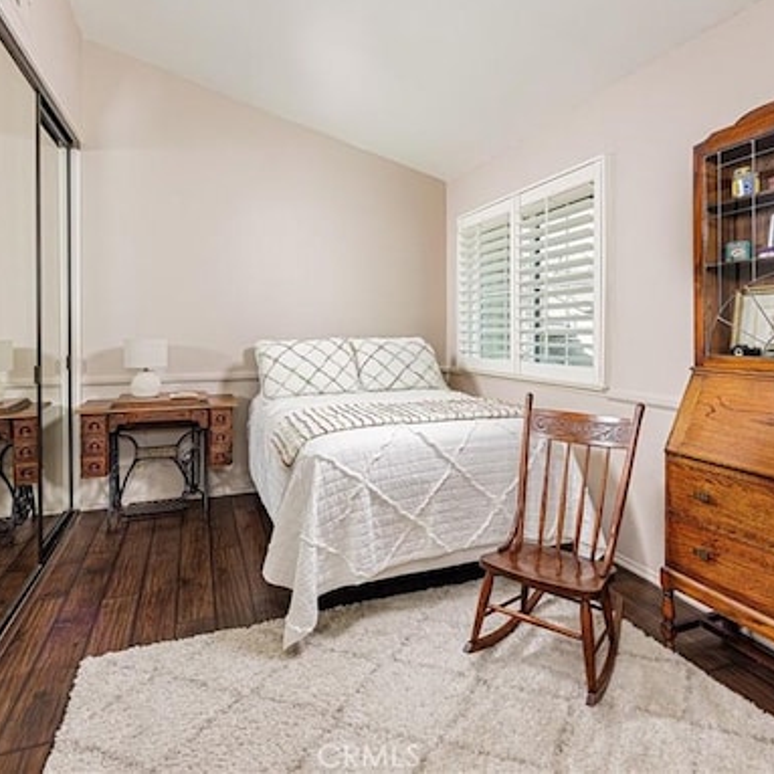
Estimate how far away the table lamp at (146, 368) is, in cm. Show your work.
Endpoints: (146, 338), (146, 397)
Physical size ≈ 38.1 cm
Apparent size = 397 − 338 = 59 px
Focal length ≈ 570 px
Depth = focal length × physical size ÷ apparent size = 570 × 38.1 ÷ 59 = 368.1 cm
